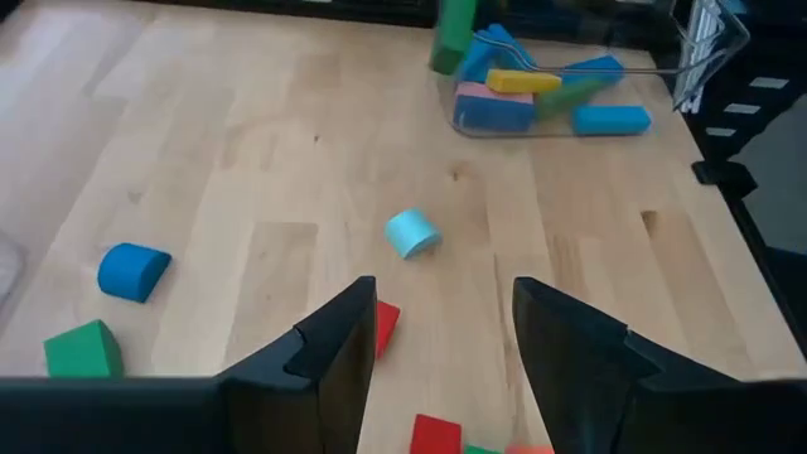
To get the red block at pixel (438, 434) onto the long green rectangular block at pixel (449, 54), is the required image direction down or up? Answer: up
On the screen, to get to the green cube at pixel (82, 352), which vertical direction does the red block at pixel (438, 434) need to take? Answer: up
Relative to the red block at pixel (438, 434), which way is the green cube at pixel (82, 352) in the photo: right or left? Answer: left
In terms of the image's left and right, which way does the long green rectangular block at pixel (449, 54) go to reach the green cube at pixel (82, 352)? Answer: left
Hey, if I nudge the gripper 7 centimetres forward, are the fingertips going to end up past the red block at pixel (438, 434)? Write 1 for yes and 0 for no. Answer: 0
